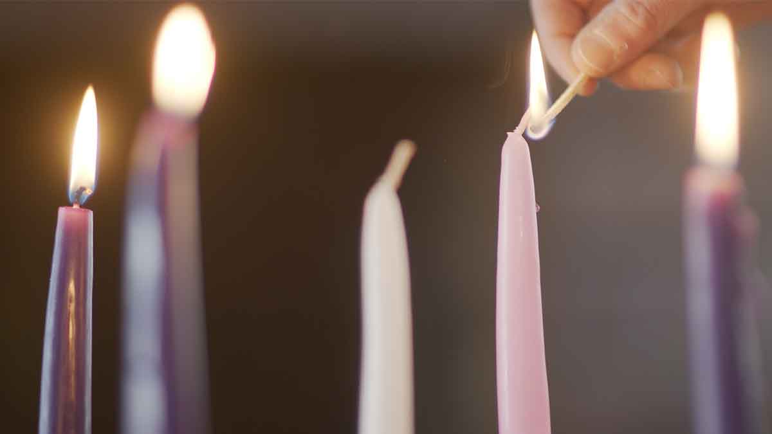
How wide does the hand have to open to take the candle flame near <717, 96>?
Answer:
1.4 cm
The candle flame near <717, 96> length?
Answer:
Approximately 5.6 cm.
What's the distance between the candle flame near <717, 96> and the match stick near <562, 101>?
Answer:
6.2 cm
